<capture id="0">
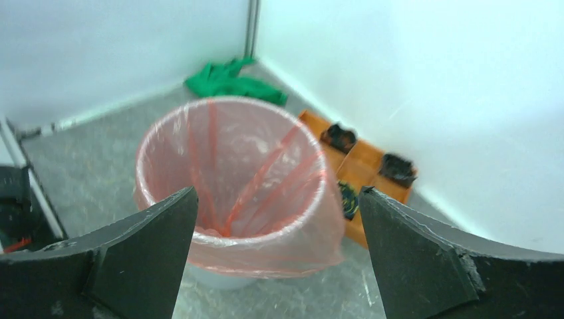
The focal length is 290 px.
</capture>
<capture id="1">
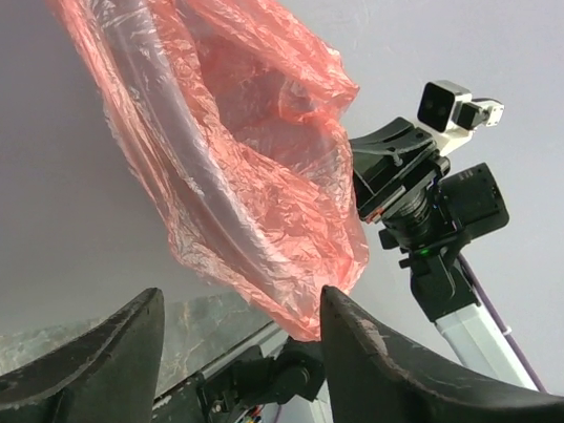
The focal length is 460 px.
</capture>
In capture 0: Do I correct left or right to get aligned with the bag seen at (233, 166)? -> left
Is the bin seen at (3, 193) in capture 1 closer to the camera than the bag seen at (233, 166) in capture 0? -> yes
